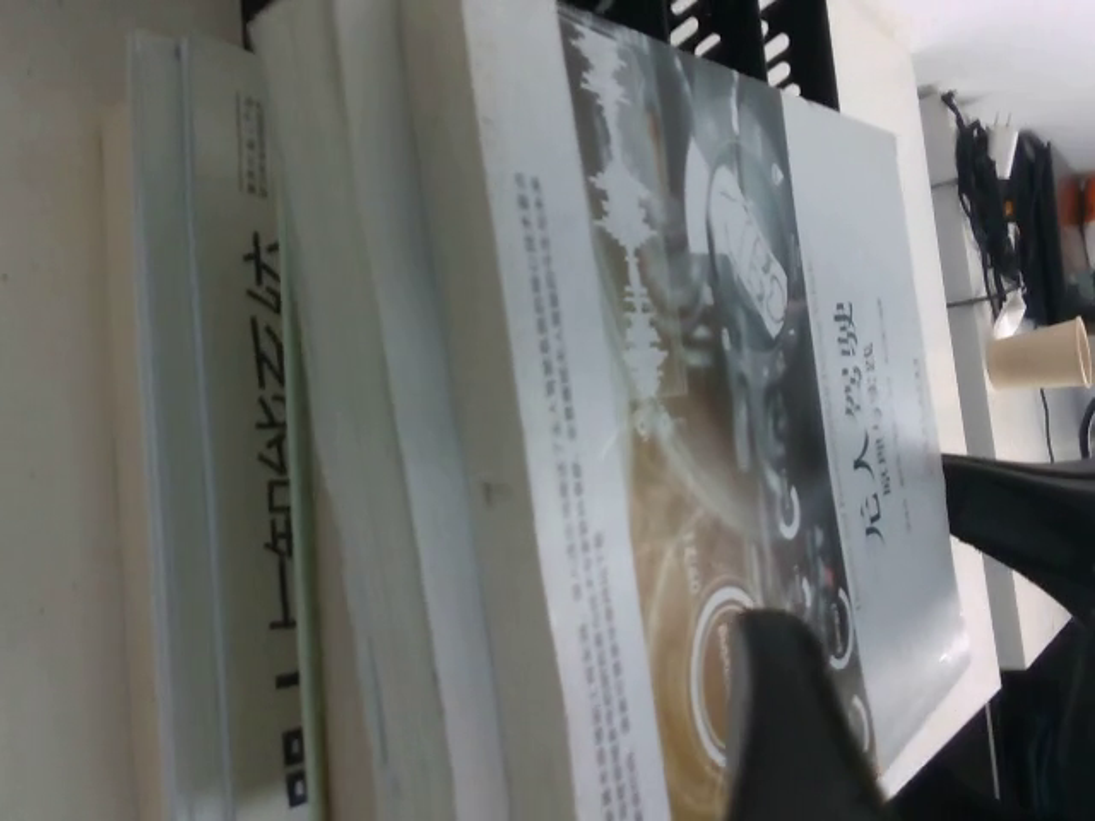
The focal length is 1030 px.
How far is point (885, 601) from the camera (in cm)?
30.0
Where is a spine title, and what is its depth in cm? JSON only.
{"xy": [279, 544], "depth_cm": 24.3}
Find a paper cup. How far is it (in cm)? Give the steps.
Location: (1037, 358)
Opposite edges: (1035, 329), (1042, 386)
Apparent span = √((1042 − 1035)² + (386 − 329)²) = 57 px
Real span ≈ 5.9 cm
Distance = focal length × real span ÷ apparent span = 1030 × 5.9 ÷ 57 = 106.6 cm
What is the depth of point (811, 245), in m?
0.296
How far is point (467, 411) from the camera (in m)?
0.180
